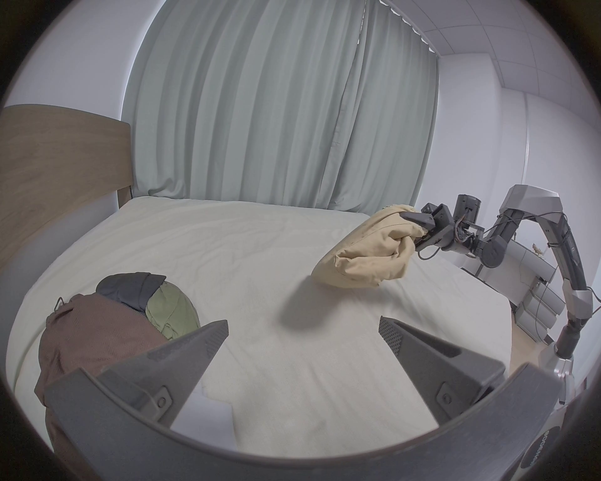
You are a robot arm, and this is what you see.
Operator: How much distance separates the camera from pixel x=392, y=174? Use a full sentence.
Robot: The estimated depth of pixel x=392, y=174 from the camera is 1486 mm.
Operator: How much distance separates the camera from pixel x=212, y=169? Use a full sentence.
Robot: The estimated depth of pixel x=212, y=169 from the camera is 927 mm.
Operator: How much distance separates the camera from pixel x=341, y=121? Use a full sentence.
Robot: The estimated depth of pixel x=341, y=121 from the camera is 1056 mm.
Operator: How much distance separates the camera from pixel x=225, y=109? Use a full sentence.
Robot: The estimated depth of pixel x=225, y=109 from the camera is 773 mm.
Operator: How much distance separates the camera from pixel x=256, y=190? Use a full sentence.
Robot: The estimated depth of pixel x=256, y=190 from the camera is 1103 mm.
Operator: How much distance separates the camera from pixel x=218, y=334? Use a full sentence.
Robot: The estimated depth of pixel x=218, y=334 from the camera is 82 mm.
